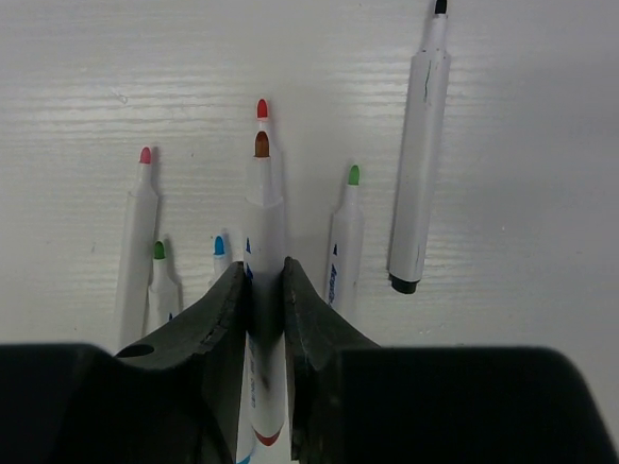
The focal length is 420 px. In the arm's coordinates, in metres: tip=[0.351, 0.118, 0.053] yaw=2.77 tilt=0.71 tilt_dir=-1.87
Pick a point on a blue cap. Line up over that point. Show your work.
Blue cap: at (218, 240)
Going straight down, the gripper lands at: (265, 270)
Error right in the image ≈ -0.023 m
Error up in the image ≈ 0.004 m
Image right, in the arm's axes = (cos(yaw), sin(yaw)) = (cos(2.77), sin(2.77)) = (-0.932, 0.363)
Image up, in the arm's axes = (-sin(yaw), cos(yaw)) = (-0.363, -0.932)
Move = error right * image right + error up * image up = -0.023 * (-0.932, 0.363) + 0.004 * (-0.363, -0.932) = (0.020, -0.012) m
Goal = tip + move = (0.351, 0.118) + (0.020, -0.012) = (0.371, 0.106) m
Length of the move = sqrt(0.020^2 + (-0.012)^2) = 0.023 m
Lined up before moving (within 0.02 m)? 0.023 >= 0.02, so no
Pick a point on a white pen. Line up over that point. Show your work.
White pen: at (429, 80)
Going straight down, the gripper lands at: (265, 270)
Error right in the image ≈ 0.060 m
Error up in the image ≈ 0.066 m
Image right, in the arm's axes = (cos(yaw), sin(yaw)) = (cos(2.77), sin(2.77)) = (-0.932, 0.363)
Image up, in the arm's axes = (-sin(yaw), cos(yaw)) = (-0.363, -0.932)
Move = error right * image right + error up * image up = 0.060 * (-0.932, 0.363) + 0.066 * (-0.363, -0.932) = (-0.080, -0.040) m
Goal = tip + move = (0.351, 0.118) + (-0.080, -0.040) = (0.271, 0.078) m
Length of the move = sqrt((-0.080)^2 + (-0.040)^2) = 0.089 m
Lined up before moving (within 0.02 m)? 0.089 >= 0.02, so no
